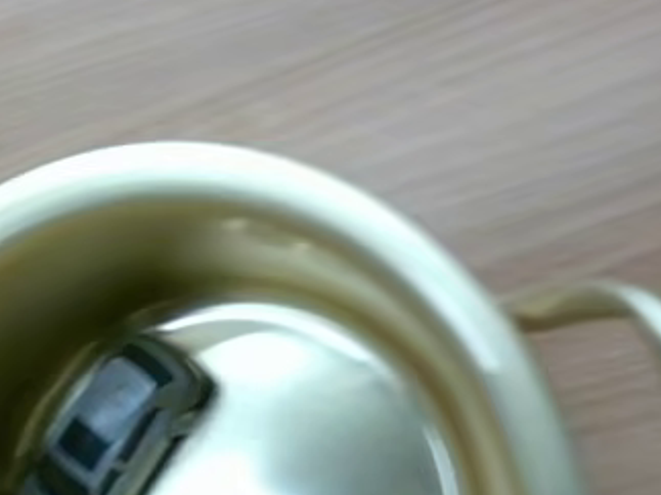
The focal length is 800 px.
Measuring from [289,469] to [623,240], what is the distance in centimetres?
10.4

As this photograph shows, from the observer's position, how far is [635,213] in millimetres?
206

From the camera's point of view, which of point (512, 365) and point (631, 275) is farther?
point (631, 275)

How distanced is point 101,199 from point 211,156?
0.03 m

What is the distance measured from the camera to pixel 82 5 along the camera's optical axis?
24.7 centimetres

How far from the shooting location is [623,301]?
0.660 ft

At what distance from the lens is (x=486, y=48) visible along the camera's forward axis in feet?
0.73

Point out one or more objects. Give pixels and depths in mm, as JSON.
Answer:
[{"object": "car", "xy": [111, 442], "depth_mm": 195}]

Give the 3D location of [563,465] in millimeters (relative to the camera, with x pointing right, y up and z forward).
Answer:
(39, -37, 132)

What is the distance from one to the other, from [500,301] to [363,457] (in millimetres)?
54

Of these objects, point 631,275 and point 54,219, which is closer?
point 54,219

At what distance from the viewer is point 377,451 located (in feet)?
0.67

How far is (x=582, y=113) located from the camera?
0.702 ft

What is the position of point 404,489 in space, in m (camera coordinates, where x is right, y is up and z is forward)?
(0.019, -0.063, 0.200)

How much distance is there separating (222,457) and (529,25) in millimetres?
142

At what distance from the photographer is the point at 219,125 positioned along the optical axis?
0.23m

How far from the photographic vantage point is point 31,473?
0.20 m

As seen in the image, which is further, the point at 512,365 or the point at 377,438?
the point at 377,438
